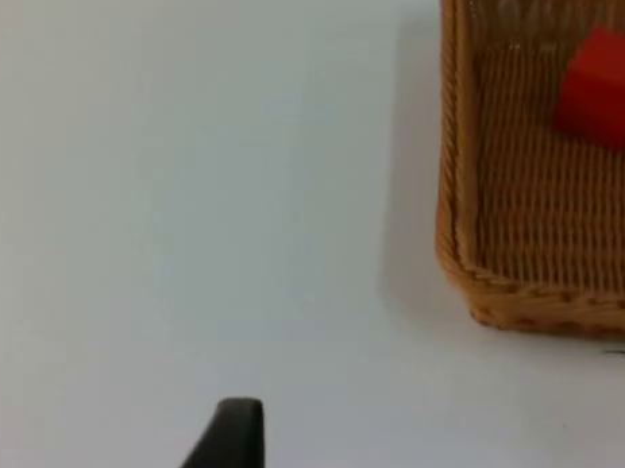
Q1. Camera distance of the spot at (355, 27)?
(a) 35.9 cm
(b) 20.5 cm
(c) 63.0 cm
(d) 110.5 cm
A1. (c)

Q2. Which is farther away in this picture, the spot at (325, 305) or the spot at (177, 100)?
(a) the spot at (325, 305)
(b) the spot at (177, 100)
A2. (b)

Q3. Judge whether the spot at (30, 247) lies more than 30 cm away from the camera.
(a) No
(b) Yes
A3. (b)

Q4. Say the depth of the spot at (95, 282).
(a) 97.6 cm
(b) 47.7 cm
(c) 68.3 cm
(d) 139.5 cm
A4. (b)

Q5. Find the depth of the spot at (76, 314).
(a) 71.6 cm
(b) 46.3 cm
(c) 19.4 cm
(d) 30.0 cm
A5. (b)

